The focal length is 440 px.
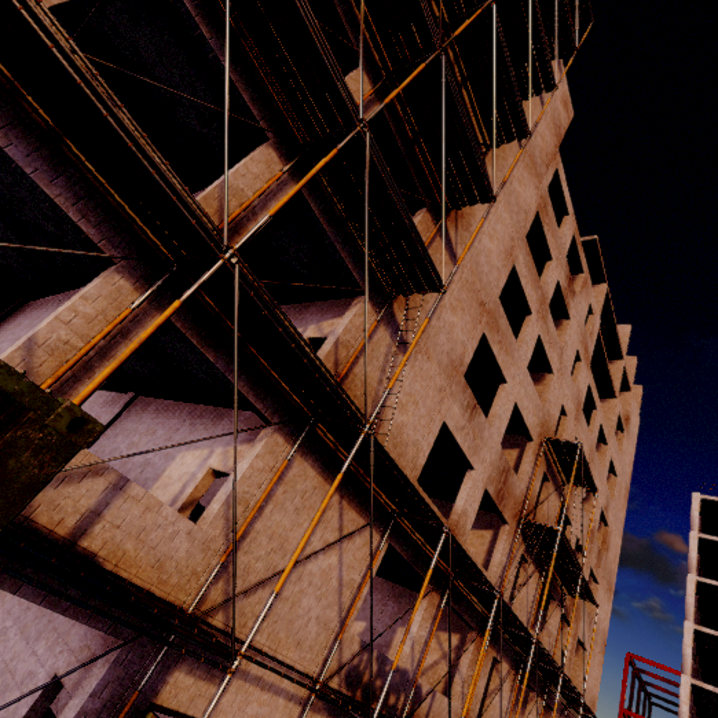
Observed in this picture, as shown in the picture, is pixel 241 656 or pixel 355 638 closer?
pixel 241 656

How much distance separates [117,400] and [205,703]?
1026cm

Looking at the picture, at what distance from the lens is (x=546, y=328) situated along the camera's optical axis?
811 inches

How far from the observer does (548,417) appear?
20.8 metres

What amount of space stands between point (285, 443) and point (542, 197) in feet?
58.0

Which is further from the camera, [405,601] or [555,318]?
[555,318]

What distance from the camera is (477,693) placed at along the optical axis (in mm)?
15479

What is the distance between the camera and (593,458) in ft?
88.7

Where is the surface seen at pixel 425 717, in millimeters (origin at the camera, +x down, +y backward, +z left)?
(10461, -13009, -1999)

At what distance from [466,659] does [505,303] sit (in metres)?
14.2

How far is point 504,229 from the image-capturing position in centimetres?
1694

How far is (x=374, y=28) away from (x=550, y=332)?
49.9 ft

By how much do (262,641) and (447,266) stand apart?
1088 centimetres

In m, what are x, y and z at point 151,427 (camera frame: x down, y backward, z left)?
(1.87, -12.54, 5.70)

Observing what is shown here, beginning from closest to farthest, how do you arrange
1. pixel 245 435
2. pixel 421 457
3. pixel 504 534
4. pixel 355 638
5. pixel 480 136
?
pixel 245 435
pixel 355 638
pixel 421 457
pixel 480 136
pixel 504 534

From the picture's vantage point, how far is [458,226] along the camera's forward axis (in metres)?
14.3

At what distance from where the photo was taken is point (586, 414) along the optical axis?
2936 cm

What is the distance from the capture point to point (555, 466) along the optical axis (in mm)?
21549

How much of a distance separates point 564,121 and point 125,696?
2769 cm

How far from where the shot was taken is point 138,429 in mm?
12850

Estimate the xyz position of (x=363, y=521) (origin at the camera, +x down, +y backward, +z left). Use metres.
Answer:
(3.98, -10.89, -0.16)

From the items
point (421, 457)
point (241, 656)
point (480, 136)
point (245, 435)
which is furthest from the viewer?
point (480, 136)
